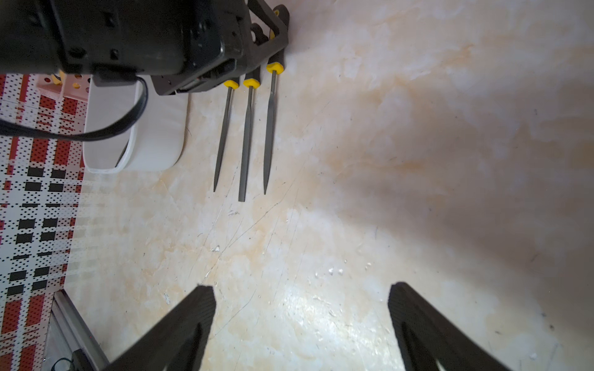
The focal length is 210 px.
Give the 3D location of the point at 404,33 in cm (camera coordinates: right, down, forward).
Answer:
(8.0, -10.4, 15.6)

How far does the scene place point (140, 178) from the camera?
34.4 centimetres

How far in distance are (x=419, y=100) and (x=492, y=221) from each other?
85 millimetres

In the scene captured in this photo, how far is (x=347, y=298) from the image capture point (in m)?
0.160

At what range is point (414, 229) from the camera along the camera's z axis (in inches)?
5.57

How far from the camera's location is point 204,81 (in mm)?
150

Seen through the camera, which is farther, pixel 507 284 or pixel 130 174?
pixel 130 174

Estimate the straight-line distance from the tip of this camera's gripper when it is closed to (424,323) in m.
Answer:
0.049

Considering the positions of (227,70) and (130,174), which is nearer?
(227,70)

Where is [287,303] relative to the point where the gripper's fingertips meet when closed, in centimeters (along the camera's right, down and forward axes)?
(-1.0, 4.9, 8.9)

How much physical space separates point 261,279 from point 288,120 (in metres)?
0.147

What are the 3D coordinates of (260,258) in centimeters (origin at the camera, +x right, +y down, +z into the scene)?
(-3.7, 7.0, 20.4)

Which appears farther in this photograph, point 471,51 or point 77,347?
point 77,347

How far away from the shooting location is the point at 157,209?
308mm

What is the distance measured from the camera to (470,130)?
0.431 ft

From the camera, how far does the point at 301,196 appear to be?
0.188 m

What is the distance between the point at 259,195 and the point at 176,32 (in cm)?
13.5

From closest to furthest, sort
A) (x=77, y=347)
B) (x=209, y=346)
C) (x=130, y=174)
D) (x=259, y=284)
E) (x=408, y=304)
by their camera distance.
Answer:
(x=408, y=304), (x=259, y=284), (x=209, y=346), (x=130, y=174), (x=77, y=347)

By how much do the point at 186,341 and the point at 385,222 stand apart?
0.132 m

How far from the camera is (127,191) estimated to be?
1.191 feet

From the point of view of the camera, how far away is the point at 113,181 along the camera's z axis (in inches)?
15.72

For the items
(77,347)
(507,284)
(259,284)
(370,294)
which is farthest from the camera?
(77,347)

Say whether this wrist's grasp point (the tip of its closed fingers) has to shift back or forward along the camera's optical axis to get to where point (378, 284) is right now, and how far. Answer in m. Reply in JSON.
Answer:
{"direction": "forward", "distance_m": 0.054}

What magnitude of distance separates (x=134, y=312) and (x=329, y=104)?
39.6 centimetres

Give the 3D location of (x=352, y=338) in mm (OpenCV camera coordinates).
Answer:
(40, 108, 155)

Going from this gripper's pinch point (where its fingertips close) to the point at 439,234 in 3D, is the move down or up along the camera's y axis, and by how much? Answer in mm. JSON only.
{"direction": "up", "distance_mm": 19}

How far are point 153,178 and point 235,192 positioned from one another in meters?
0.181
